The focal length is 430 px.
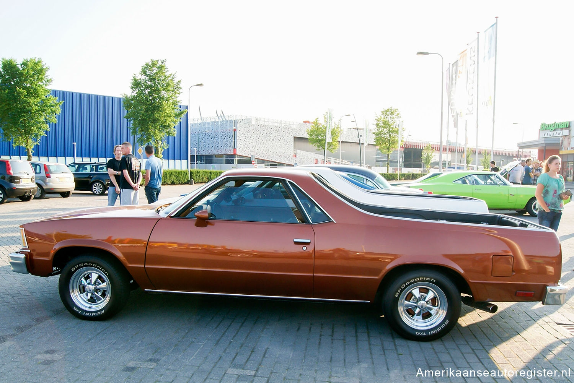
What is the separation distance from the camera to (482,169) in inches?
2694

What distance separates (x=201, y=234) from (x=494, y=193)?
1181cm

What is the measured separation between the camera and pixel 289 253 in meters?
3.85

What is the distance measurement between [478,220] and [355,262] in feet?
5.24

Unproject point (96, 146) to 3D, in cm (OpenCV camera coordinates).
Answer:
(-1828, -432, 4103)

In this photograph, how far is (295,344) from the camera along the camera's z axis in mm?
3768

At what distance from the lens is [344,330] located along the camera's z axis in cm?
415

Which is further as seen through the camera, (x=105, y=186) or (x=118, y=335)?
(x=105, y=186)

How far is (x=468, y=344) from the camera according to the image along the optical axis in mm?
3855

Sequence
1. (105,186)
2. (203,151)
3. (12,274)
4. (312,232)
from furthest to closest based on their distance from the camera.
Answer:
(203,151), (105,186), (12,274), (312,232)

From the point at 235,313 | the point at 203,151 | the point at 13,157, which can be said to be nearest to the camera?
the point at 235,313

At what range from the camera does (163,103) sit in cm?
3141

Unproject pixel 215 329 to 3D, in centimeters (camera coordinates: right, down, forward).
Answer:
(-68, 132, 409)

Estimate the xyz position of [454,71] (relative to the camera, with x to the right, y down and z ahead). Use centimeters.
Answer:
(1016, -729, 2588)

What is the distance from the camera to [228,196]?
4.23 metres

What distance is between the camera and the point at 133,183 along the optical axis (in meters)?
8.84

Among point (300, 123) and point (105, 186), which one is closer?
point (105, 186)

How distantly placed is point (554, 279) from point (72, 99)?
141ft

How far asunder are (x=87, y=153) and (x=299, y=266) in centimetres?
4147

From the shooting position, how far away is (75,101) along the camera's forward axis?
129ft

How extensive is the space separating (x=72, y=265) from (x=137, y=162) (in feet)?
16.5

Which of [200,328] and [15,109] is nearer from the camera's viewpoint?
[200,328]

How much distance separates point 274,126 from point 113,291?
66.4 metres
